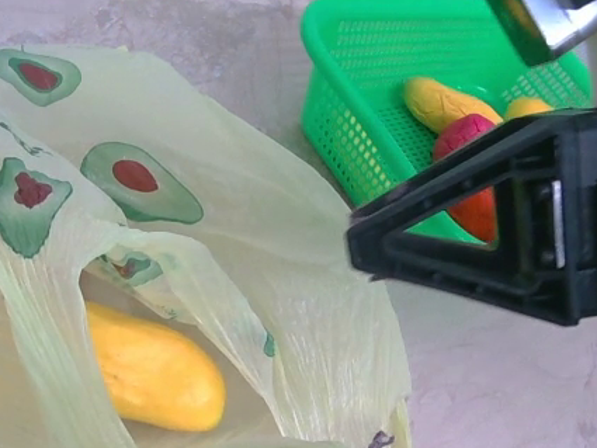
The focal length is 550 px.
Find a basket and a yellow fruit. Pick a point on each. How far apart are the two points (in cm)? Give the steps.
Basket: at (368, 42), depth ≈ 48.9 cm
Yellow fruit: at (165, 384), depth ≈ 27.8 cm
Offset in the image plane ≈ 29.3 cm
Depth offset = 48.9 - 27.8 = 21.1 cm
Straight-line distance = √(offset in the image plane² + depth offset²) = √(29.3² + 21.1²) = 36.1 cm
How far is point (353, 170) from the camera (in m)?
0.443
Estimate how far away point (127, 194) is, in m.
0.302
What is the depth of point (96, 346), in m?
0.266
